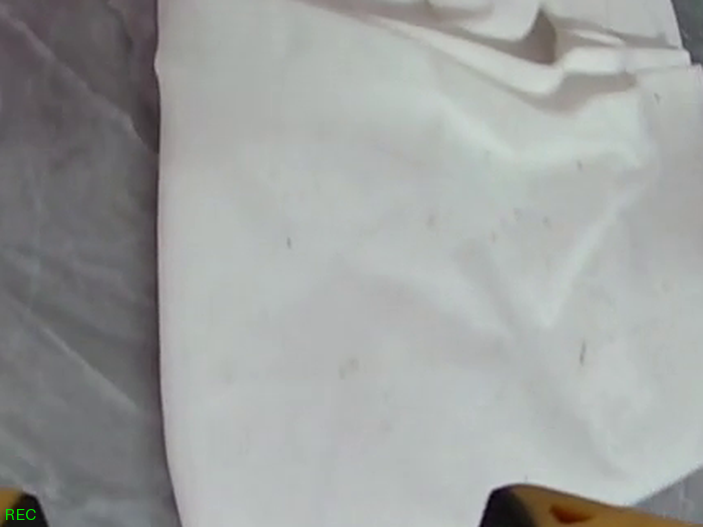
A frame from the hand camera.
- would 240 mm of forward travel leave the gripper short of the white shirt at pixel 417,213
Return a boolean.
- false
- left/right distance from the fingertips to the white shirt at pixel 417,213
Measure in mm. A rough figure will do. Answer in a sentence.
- The left/right gap between the gripper fingers and the white shirt at pixel 417,213 measures 54 mm to the right.
